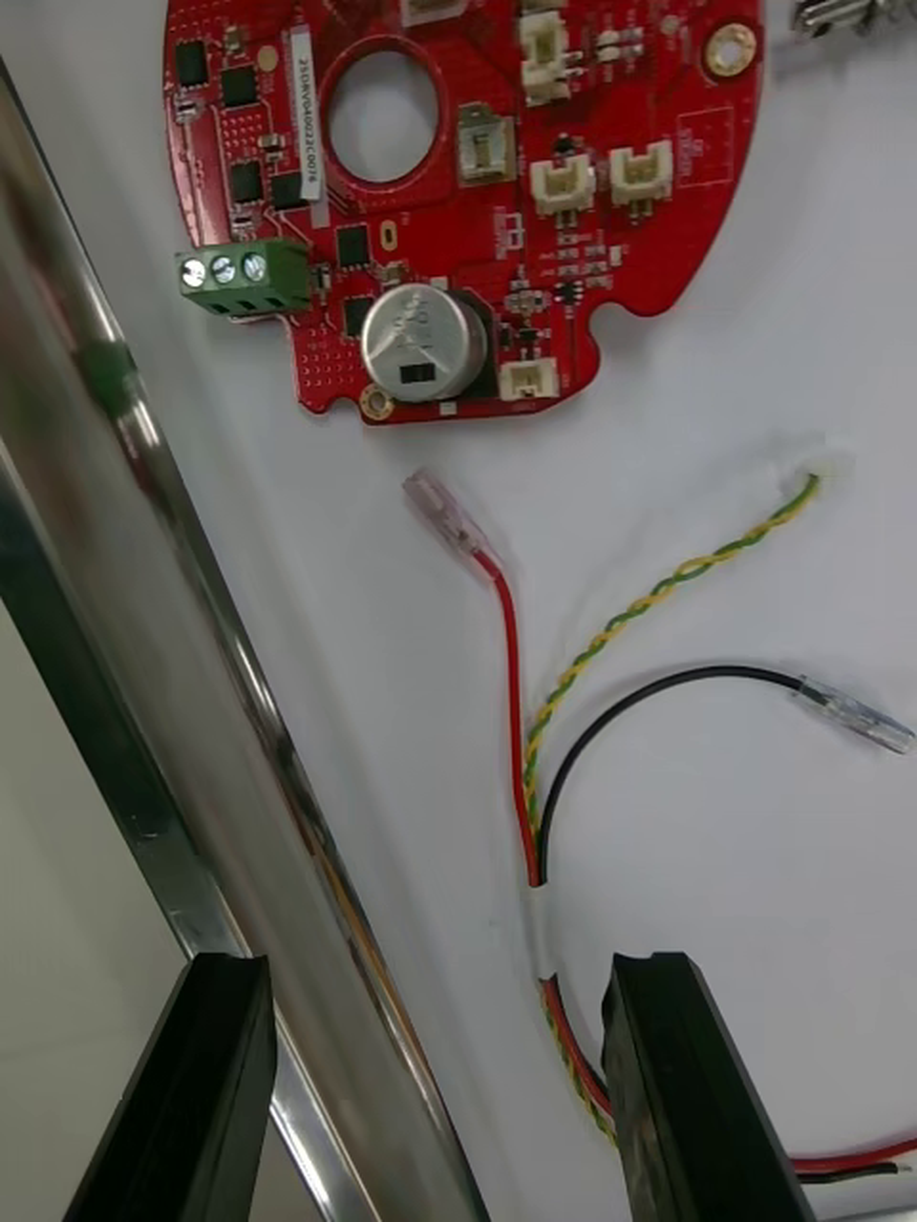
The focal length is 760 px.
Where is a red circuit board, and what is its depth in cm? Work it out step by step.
Pixel: (459, 191)
Endpoints: (182, 212), (726, 212)
Size in pixels = 726 − 182 = 544 px
Physical size ≈ 8.5 cm
Distance from the camera = focal length × physical size ÷ size in pixels = 760 × 8.5 ÷ 544 = 11.9 cm
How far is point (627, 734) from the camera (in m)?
0.144
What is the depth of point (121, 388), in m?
0.129
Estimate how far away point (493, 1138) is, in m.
0.174
